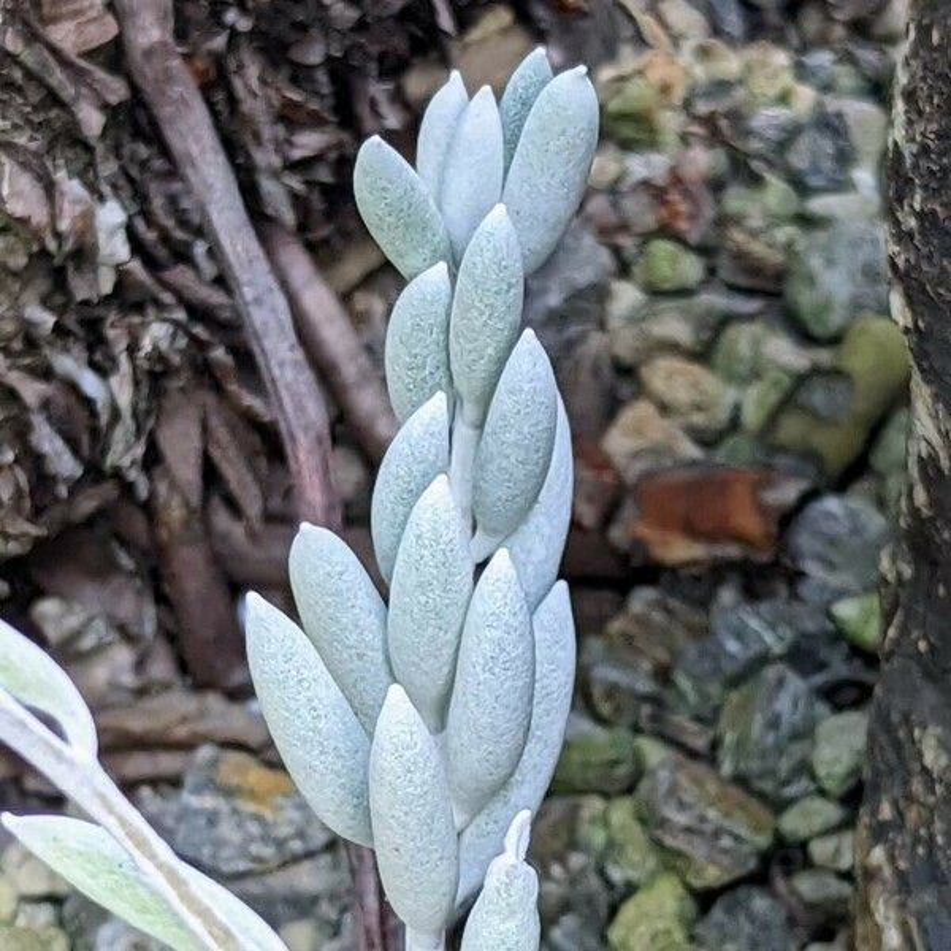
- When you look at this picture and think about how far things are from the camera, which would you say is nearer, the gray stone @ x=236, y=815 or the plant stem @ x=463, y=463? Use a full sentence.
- Measured from the camera, the closer of the gray stone @ x=236, y=815 and the plant stem @ x=463, y=463 is the plant stem.
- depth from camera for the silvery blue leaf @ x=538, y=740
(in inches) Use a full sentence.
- The silvery blue leaf @ x=538, y=740 lies at roughly 7.7 in from the camera.
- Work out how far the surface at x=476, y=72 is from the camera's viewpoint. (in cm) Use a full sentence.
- In this image, the depth of the surface at x=476, y=72 is roughly 26.5 cm.
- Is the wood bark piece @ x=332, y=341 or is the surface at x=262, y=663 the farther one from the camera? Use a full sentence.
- Of the two, the wood bark piece @ x=332, y=341 and the surface at x=262, y=663, the farther is the wood bark piece @ x=332, y=341.
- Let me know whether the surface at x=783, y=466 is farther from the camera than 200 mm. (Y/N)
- Y
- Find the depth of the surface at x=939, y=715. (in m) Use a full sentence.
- The camera is separated from the surface at x=939, y=715 by 0.205 m.
